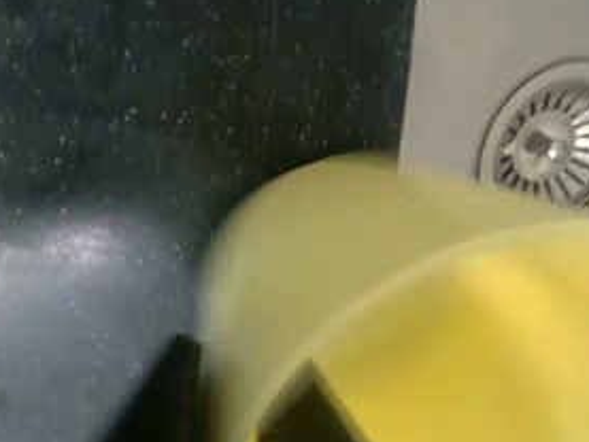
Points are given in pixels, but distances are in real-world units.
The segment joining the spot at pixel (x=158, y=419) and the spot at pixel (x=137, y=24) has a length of 3 inches.
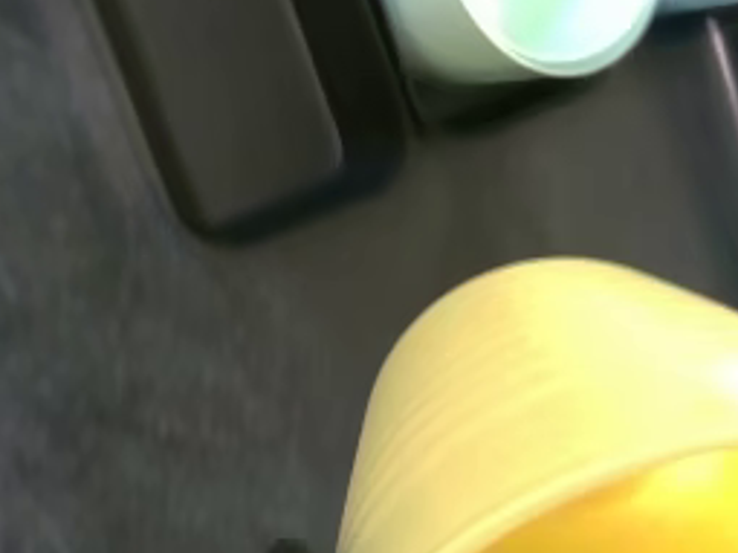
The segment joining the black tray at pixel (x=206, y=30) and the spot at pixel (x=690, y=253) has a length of 9 inches.
